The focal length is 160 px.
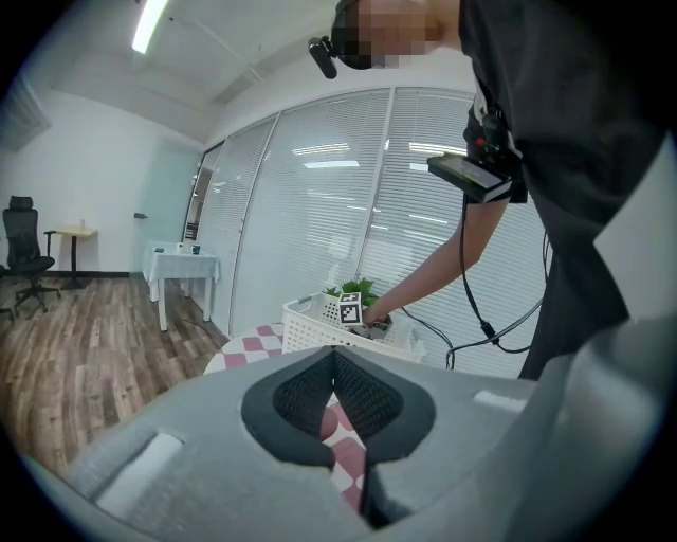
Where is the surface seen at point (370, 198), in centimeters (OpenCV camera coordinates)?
(18.8, -40.0, 84.6)

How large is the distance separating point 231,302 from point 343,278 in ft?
3.80

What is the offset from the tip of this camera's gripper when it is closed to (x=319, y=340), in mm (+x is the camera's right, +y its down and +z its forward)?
(-48, 113, 246)

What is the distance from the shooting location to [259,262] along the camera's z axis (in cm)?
120.1

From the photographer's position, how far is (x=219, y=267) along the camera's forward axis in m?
1.45

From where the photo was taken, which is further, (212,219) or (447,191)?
(212,219)

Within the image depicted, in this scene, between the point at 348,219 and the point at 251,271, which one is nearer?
the point at 348,219

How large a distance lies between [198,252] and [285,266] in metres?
1.07

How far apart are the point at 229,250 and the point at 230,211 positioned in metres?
0.41

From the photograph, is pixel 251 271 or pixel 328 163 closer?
pixel 328 163

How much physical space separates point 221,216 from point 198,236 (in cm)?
65.0

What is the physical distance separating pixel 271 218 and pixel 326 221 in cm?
49.0

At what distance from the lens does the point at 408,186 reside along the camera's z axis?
2.563 ft

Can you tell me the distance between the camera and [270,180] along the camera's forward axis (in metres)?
1.19

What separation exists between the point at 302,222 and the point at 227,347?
84.6 centimetres

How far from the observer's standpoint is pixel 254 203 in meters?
1.25

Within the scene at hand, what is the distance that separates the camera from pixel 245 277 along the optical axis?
1271 mm

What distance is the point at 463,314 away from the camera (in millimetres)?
667

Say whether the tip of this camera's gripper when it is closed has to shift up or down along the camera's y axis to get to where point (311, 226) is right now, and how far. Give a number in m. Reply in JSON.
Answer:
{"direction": "up", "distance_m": 0.338}

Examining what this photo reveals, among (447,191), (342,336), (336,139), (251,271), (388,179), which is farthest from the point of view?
(251,271)

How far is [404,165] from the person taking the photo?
787 millimetres

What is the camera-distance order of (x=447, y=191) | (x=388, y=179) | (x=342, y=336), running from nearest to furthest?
(x=342, y=336) < (x=447, y=191) < (x=388, y=179)

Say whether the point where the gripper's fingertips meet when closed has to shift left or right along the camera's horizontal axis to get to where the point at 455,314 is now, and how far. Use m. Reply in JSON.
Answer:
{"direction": "right", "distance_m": 0.587}

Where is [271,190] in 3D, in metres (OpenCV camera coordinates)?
(-0.537, -0.649, 1.174)

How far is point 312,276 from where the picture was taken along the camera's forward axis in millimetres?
1008

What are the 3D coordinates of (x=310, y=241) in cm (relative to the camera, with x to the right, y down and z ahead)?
(-17.3, -17.9, 101.9)

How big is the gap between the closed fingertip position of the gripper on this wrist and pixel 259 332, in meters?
0.62
